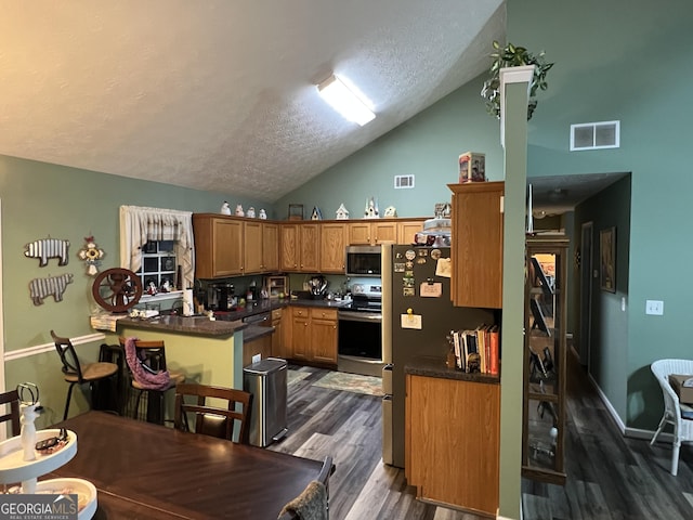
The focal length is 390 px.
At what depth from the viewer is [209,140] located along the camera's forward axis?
400 centimetres

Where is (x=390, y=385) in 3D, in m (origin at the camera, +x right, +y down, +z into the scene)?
(0.35, 0.99, 3.07)

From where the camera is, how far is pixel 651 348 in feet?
11.4

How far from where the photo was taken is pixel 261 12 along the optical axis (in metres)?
2.65

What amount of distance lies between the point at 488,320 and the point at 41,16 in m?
3.27

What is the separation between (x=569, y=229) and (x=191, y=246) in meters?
6.71

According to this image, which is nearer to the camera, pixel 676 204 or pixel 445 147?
pixel 676 204

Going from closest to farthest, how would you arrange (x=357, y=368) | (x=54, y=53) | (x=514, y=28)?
1. (x=54, y=53)
2. (x=514, y=28)
3. (x=357, y=368)

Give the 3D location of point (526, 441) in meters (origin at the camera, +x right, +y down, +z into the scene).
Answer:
(1.29, 1.30, 2.78)

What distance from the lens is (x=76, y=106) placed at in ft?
9.35

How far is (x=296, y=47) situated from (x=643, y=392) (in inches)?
168

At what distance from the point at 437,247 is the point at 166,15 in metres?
2.32

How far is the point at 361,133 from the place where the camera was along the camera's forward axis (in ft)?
18.0

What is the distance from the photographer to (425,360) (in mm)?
2834

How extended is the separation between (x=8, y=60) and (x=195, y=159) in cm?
200

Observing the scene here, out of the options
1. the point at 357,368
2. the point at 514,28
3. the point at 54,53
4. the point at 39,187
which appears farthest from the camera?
the point at 357,368

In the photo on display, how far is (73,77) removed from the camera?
8.48 ft

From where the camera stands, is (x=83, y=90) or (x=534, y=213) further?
(x=534, y=213)

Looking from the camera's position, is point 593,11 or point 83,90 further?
point 593,11

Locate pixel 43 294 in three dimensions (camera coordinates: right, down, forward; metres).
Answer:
(-2.51, 0.28, 3.22)

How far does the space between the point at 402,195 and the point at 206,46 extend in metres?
3.66

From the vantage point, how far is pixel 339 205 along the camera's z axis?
619 cm

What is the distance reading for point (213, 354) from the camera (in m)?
3.27
